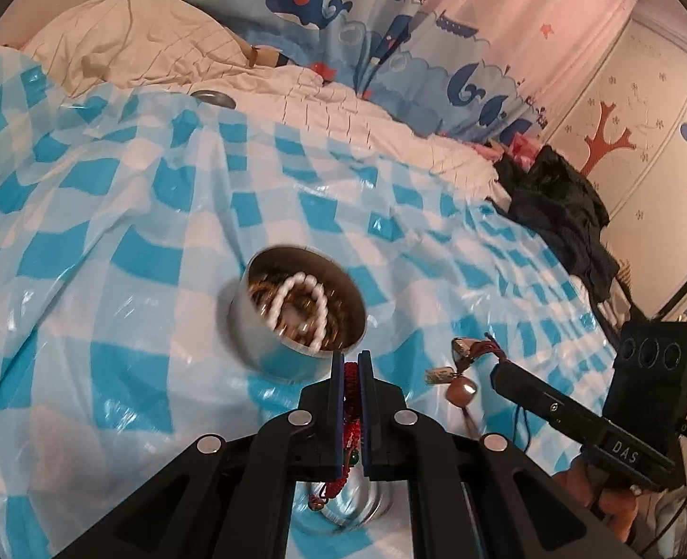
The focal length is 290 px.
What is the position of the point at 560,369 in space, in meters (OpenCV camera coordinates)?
(0.344, 0.140, 0.353)

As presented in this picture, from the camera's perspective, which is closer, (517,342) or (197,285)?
(197,285)

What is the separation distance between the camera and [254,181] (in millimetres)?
331

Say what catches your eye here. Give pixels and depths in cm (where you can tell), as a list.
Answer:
- white bead bracelet [300, 304]
- blue checked plastic sheet [126, 261]: 16.7 cm
- red braided bracelet [351, 395]

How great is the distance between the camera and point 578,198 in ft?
2.59

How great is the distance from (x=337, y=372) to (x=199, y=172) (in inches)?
10.67

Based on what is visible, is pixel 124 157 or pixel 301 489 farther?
pixel 124 157

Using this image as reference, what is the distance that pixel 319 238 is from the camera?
1.062ft

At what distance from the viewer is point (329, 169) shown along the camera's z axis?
44.7 cm

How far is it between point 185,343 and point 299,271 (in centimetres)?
11.3

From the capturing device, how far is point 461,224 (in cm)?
51.3

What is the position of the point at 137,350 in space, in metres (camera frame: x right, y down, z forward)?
(-0.123, 0.041, 0.140)

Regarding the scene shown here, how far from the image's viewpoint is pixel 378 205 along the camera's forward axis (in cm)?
43.1

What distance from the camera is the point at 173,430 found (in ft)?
0.46

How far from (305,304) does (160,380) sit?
0.12 m

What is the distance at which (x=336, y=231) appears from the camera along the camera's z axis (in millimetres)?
355

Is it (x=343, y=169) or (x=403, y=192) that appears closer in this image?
(x=343, y=169)

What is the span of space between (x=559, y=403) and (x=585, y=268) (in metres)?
0.89
